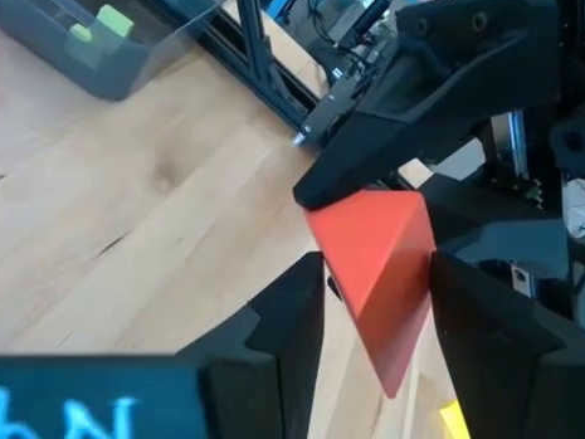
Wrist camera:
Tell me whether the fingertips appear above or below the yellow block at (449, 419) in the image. Above
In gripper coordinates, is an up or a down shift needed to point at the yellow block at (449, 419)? Down
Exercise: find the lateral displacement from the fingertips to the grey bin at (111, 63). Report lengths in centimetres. Left by 20.0 centimeters
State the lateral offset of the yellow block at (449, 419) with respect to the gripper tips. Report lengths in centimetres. Right by 11.6 centimeters
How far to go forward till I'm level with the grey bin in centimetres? 27.3 centimeters
